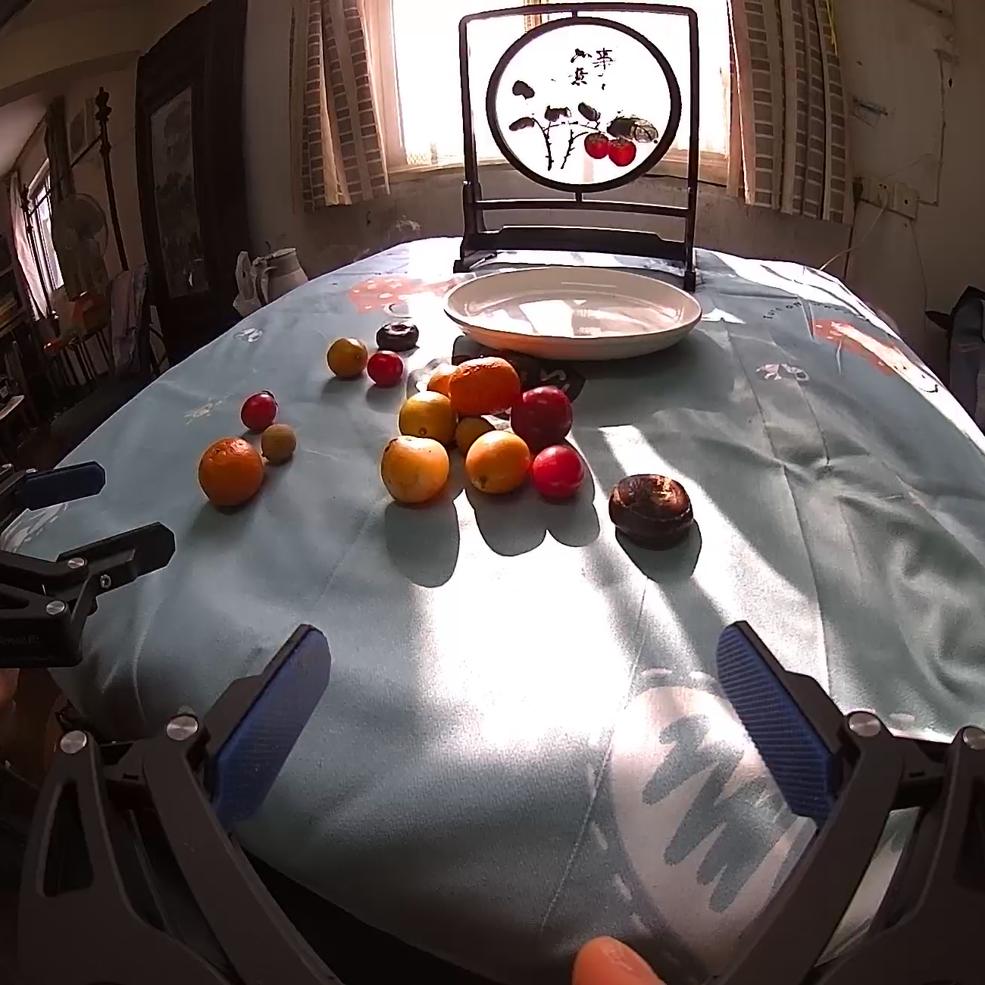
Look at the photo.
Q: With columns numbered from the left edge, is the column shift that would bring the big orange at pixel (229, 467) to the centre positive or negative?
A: positive
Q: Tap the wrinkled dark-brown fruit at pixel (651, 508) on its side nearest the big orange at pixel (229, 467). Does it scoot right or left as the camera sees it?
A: right
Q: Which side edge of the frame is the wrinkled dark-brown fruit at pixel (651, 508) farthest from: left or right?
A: left
